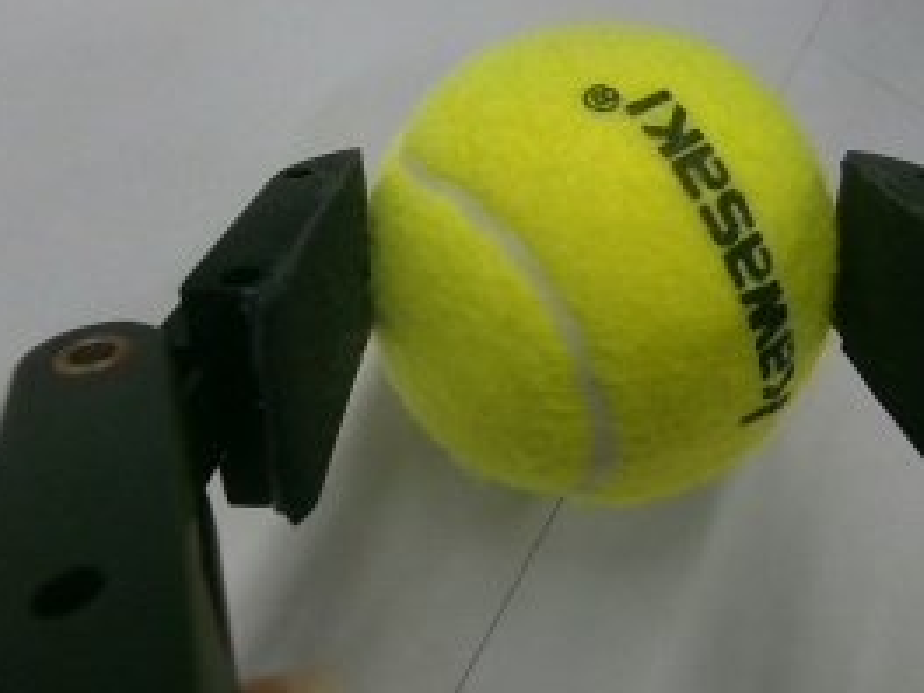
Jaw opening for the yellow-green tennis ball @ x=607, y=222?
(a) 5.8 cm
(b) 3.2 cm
a
